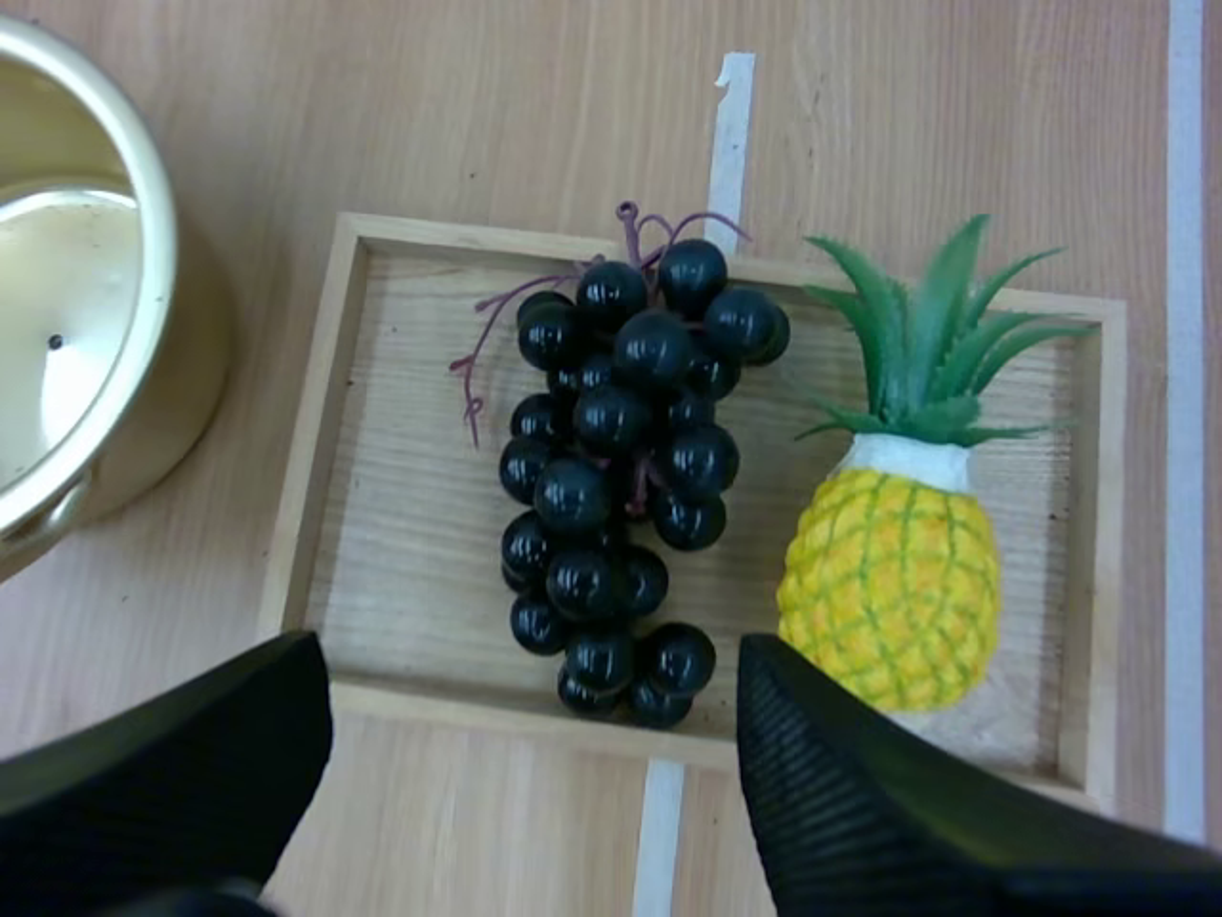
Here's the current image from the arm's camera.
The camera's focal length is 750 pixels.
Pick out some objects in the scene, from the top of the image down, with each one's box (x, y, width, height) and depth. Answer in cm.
1. gold metal pot: [0, 15, 229, 566], 27.0 cm
2. black grape bunch: [451, 203, 339, 525], 19.6 cm
3. wooden tray: [262, 214, 865, 596], 25.1 cm
4. yellow toy pineapple: [777, 216, 311, 495], 18.5 cm

